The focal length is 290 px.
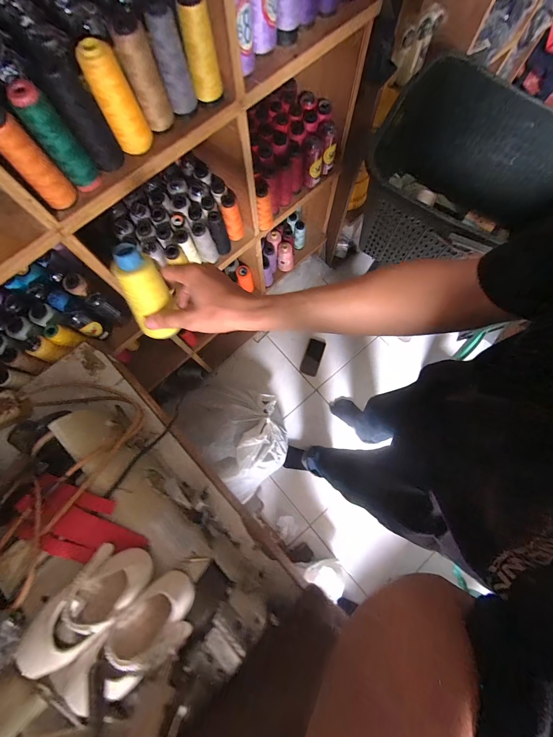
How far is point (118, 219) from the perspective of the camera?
633mm

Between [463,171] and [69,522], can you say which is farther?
[463,171]

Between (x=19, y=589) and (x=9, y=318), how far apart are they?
48.3 cm

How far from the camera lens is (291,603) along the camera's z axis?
51.7cm

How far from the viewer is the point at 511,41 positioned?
0.904m

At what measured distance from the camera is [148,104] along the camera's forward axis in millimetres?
391

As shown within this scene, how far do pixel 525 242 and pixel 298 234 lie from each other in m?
0.846

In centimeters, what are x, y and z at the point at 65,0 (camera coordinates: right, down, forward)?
(-24.0, -41.9, 33.4)

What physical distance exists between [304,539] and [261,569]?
71.8 cm

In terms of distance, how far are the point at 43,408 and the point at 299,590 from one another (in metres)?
0.594

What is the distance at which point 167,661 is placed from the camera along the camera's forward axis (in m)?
0.358

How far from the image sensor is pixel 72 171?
38.0 centimetres

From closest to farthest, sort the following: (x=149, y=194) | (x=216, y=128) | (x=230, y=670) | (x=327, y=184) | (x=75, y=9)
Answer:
(x=75, y=9), (x=230, y=670), (x=216, y=128), (x=149, y=194), (x=327, y=184)

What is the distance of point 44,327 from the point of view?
23.50 inches

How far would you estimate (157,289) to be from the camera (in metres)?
0.329

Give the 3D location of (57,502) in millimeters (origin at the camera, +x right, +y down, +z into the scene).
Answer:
(-319, 194, 427)

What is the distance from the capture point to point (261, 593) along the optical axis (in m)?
0.493

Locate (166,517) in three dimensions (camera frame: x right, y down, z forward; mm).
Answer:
(-176, 240, 471)

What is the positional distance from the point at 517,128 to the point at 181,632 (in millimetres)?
1237

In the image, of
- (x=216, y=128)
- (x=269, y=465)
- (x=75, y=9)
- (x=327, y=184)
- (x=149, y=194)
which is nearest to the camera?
(x=75, y=9)

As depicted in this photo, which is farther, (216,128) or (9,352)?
(9,352)

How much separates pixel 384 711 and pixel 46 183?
56.4 centimetres
